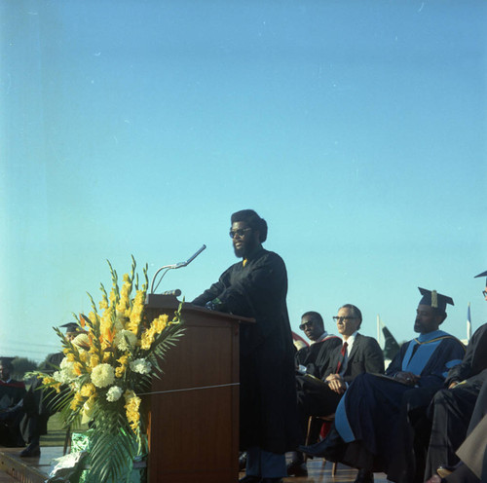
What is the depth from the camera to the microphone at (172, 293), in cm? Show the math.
Edges: (163, 294), (181, 291)
Real span across the line of sight ≈ 10.6 cm
Apparent span = √((181 − 163)² + (294 − 291)²) = 18 px
Focal length ≈ 710 px
Distance = focal length × real span ÷ apparent span = 710 × 10.6 ÷ 18 = 418.1 cm
